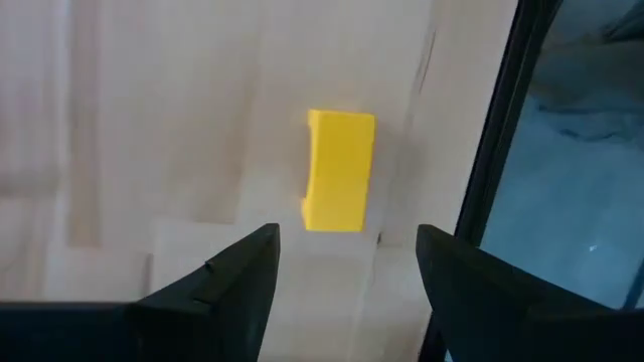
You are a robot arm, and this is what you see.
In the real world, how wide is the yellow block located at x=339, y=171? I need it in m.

approx. 0.032 m

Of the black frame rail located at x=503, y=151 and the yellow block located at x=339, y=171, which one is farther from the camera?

the black frame rail

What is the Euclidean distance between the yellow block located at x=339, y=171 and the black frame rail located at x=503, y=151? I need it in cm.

approx. 11.9 cm

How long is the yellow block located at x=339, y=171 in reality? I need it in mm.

approx. 64 mm

